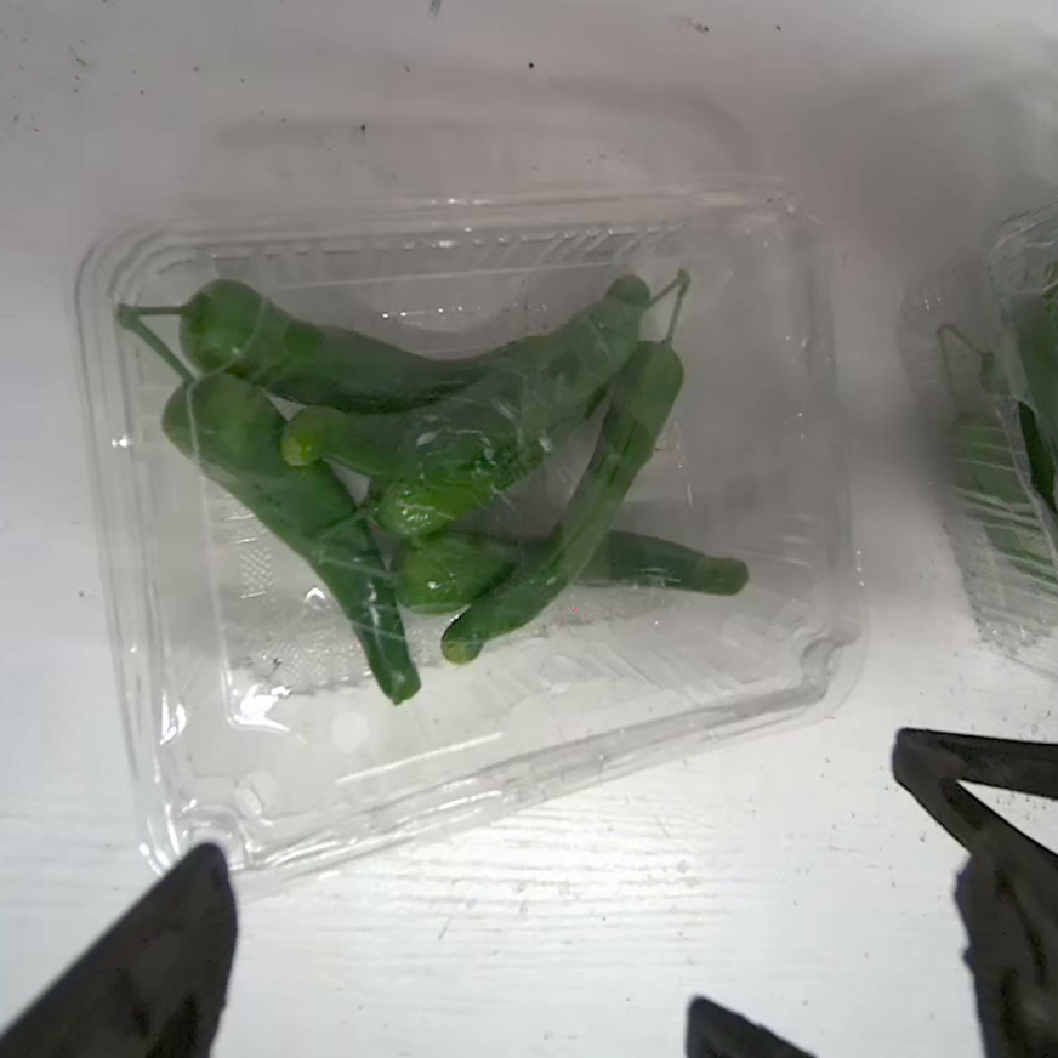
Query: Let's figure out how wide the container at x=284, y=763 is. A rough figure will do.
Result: My estimate is 23 cm.
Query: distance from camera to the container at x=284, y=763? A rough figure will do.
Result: Estimated at 22 cm.
